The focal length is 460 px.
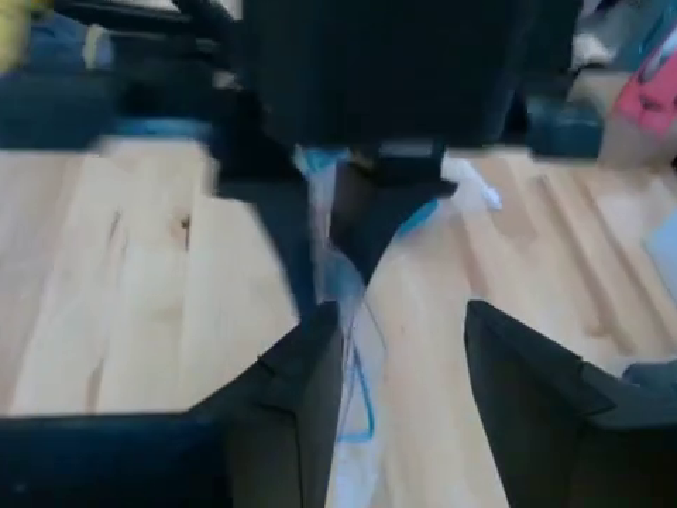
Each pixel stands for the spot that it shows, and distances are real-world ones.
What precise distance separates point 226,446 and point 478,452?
299 mm

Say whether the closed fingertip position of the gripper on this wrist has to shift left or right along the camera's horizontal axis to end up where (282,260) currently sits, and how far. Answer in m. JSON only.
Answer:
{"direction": "left", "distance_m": 0.036}

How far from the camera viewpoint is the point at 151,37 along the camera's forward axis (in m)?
0.44

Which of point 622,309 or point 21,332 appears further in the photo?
point 622,309

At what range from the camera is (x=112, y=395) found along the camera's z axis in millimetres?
282

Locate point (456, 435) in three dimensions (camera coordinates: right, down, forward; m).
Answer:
(0.078, 0.120, 0.299)

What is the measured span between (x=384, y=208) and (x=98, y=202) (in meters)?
0.29

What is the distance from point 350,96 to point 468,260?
0.32m

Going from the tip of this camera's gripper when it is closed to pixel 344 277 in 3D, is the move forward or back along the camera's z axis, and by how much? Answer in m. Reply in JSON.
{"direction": "forward", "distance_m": 0.060}

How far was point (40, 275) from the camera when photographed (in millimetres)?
320

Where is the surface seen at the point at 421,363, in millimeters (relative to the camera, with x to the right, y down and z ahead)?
(59, 78, 326)

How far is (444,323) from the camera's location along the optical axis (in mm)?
348

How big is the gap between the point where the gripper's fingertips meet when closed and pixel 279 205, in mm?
59

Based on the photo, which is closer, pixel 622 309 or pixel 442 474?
pixel 442 474

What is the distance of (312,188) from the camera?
0.461 ft

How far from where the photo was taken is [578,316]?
37.2 centimetres

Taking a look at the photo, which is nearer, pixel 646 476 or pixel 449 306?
pixel 646 476

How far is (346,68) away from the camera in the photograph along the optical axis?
0.274ft

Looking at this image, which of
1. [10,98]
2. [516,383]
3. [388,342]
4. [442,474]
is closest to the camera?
[516,383]

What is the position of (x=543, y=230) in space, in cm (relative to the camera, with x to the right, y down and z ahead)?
(19.5, -2.2, 42.5)

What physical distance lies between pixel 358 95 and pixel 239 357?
251 millimetres

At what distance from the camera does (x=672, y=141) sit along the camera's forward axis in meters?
0.48

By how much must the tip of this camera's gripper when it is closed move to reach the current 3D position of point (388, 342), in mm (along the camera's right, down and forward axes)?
(19, 46, 223)

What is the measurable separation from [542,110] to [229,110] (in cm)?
9.7

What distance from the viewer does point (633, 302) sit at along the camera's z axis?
15.41 inches

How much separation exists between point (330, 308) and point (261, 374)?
32 millimetres

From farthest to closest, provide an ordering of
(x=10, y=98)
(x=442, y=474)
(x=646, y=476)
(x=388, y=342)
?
(x=388, y=342) > (x=442, y=474) > (x=10, y=98) > (x=646, y=476)
